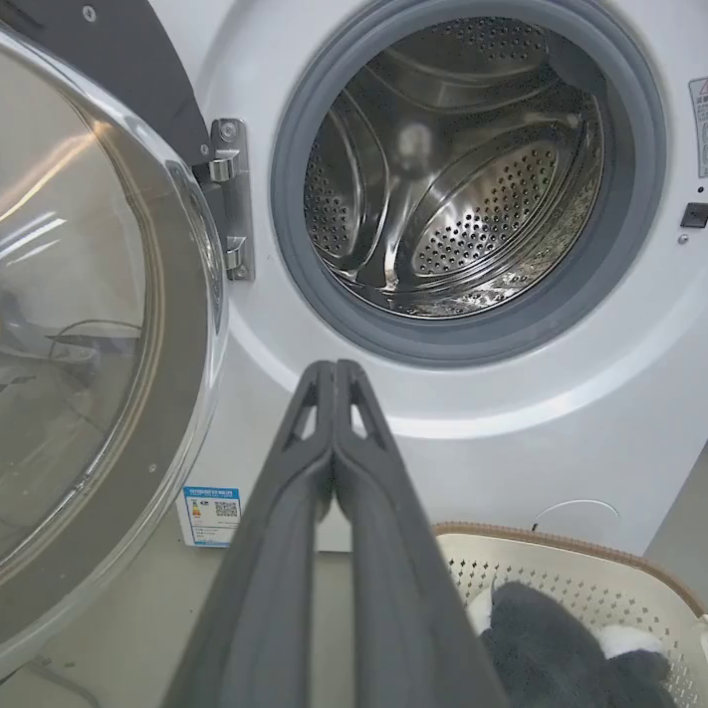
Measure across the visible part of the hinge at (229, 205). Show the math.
Real size ≈ 13.8 cm
Opposite edges: (224, 118), (235, 279)
Size in pixels = √((235 − 224)² + (279 − 118)²) = 161 px
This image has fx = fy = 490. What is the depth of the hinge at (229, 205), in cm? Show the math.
Depth = focal length × real size / size in pixels = 490 × 13.8 / 161 = 42.0 cm
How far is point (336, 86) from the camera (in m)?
0.379
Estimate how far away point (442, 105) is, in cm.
71.7
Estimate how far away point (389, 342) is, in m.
0.499
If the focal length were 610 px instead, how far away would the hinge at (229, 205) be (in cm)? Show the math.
Depth = focal length × real size / size in pixels = 610 × 13.8 / 161 = 52.3 cm
